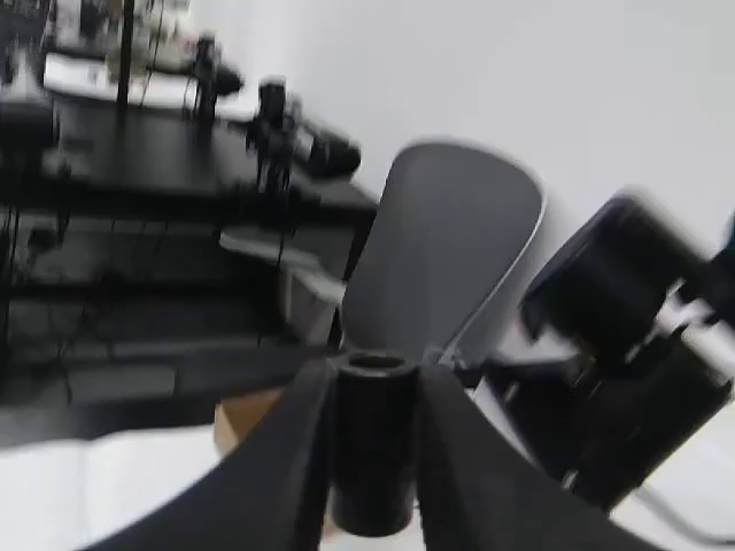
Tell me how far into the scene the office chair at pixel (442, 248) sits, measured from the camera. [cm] approx. 115.4 cm
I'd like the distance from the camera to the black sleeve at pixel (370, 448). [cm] approx. 10.5 cm
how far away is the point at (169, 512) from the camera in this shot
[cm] approx. 6.5 cm
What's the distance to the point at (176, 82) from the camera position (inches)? approx. 105.5 in
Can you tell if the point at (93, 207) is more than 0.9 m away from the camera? yep
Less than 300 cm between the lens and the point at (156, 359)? yep
